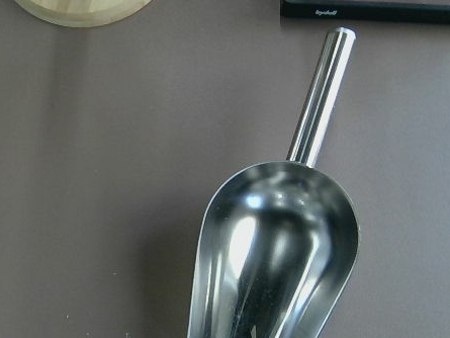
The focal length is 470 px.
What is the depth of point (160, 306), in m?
0.323
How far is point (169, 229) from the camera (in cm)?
33.5
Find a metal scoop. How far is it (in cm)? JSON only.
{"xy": [279, 238], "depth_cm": 30.7}
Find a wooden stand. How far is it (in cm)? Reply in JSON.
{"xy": [61, 0], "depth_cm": 36.6}
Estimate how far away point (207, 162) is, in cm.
34.4
